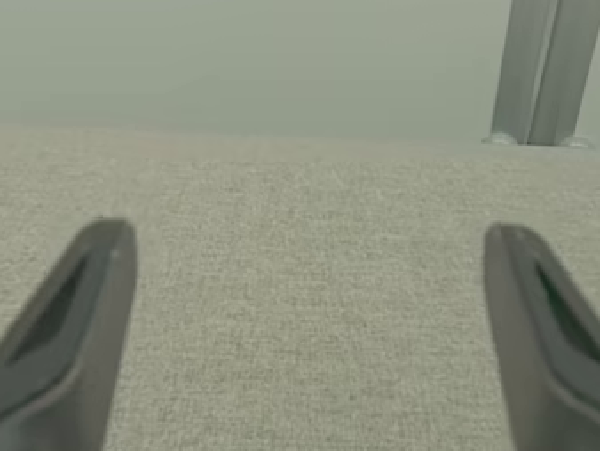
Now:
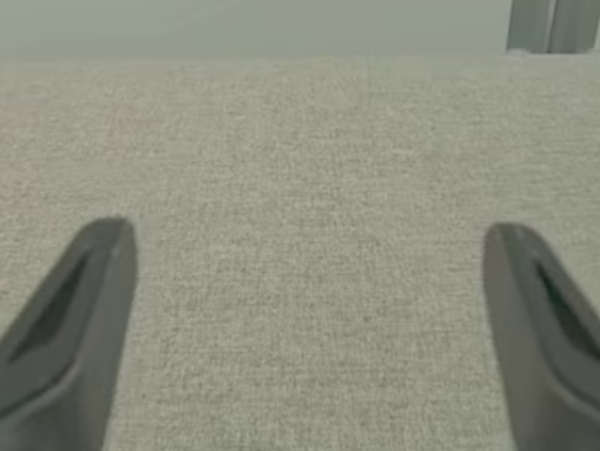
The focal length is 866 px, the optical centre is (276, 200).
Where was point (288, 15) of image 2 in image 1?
[283, 88]
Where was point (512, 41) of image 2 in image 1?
[495, 130]
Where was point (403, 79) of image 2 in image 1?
[393, 164]
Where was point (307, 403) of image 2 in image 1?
out of view
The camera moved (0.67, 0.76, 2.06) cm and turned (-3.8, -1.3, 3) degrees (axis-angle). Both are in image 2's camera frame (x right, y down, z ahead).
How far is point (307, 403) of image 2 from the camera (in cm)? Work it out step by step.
Same point in image 1: out of view, so can't triangulate
Depth by eye ≈ 23.6 cm
